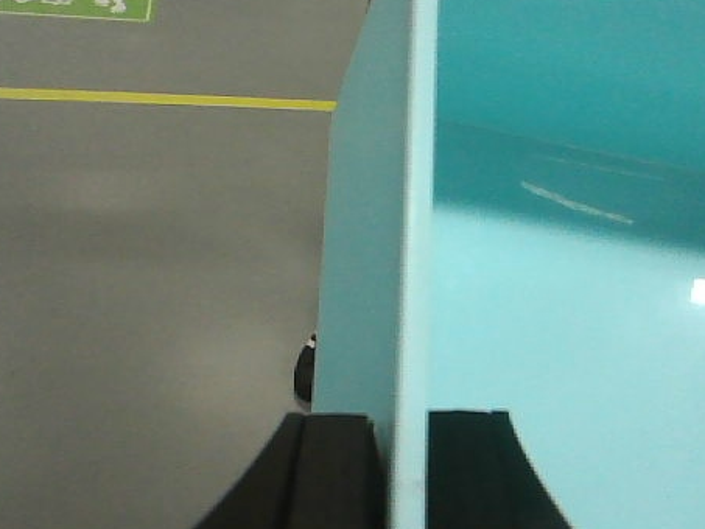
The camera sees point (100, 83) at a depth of 2088 millimetres.
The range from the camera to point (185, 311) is 1612 millimetres.
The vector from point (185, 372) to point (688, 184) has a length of 1349 millimetres.
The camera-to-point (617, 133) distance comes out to 248 millimetres.
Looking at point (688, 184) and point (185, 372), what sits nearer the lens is point (688, 184).
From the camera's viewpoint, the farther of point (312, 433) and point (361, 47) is point (361, 47).
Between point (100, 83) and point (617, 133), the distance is 2040 millimetres.
